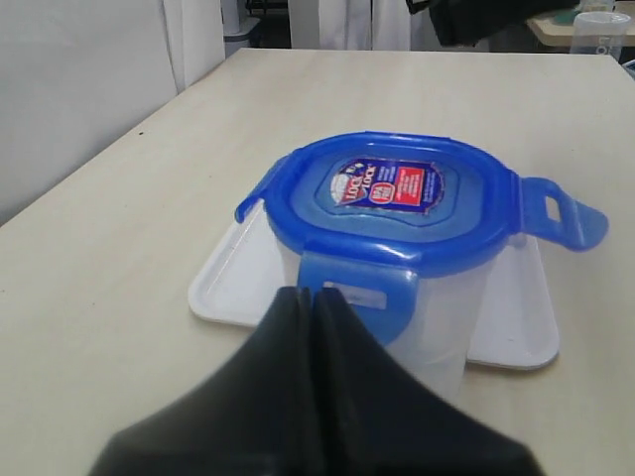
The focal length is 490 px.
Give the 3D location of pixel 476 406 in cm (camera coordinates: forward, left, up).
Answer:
(28.8, -9.4, -11.1)

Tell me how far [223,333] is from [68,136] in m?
0.35

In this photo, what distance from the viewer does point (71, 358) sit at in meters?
0.33

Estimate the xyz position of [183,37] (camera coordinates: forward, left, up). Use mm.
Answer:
(769, 207, 280)

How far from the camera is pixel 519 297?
35.6cm

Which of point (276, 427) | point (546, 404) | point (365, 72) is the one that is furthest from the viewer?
point (365, 72)

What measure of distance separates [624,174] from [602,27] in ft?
1.84

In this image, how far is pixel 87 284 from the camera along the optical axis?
0.40 metres

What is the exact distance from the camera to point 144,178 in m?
0.54

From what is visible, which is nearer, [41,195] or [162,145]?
[41,195]

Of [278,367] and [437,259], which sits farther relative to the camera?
[437,259]

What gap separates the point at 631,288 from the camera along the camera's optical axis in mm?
362

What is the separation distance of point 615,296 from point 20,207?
0.54 metres

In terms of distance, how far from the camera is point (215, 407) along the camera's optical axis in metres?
0.07

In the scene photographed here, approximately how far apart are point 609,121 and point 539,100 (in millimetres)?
95

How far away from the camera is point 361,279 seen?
5.23 inches

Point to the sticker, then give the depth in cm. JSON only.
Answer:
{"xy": [387, 184], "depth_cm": 16.5}

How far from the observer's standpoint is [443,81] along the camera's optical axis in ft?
2.46
